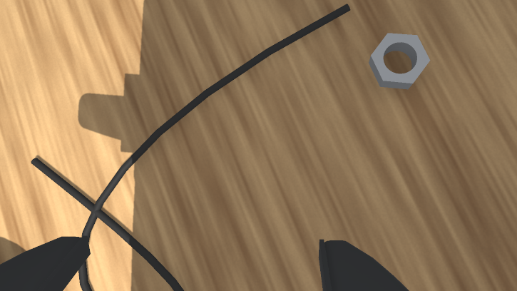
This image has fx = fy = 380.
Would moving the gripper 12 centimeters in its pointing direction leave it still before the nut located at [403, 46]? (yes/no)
No.
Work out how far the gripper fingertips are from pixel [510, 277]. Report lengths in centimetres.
11.2 centimeters.
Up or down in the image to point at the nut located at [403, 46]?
Up.
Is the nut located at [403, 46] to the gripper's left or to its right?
Right.
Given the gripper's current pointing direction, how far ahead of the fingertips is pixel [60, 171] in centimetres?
6.3 centimeters.
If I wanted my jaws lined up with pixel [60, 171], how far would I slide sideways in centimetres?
7.8 centimeters left.
